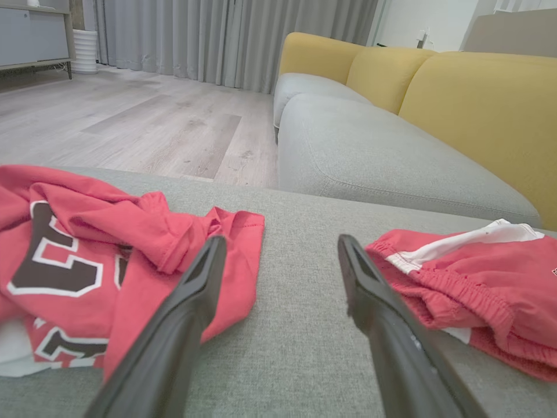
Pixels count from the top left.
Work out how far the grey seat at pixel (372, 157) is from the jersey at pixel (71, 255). around 0.61 m
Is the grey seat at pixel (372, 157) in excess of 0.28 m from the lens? yep
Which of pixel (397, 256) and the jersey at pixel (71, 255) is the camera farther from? pixel (397, 256)
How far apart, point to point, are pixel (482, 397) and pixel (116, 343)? around 0.20 m
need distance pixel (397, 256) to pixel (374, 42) around 3.40 m
